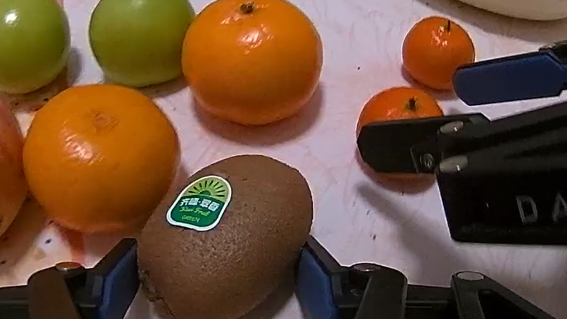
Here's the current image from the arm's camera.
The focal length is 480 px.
- If a spotlight sweeping sideways lit the kiwi first and then the orange at (100, 153), which way was it moving, right or left?
- Left.
- Does the kiwi miss out on being the more distant of it and the apple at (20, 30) from the lens?
- Yes.
- From the camera's viewpoint, on which side of the kiwi is the apple not located: left or right?
- Right.
- If a portrait-mode effect kept the foreground crisp and blurred the background, which of the apple or the kiwi would end up sharper?
- The kiwi.
- Sorting detections by x ascending, would the apple come before or after an object sitting exactly at the image centre?
- Before.
- Would the orange at (100, 153) be in the half of this photo touching the neighbouring image if the neighbour went on the left?
- Yes.
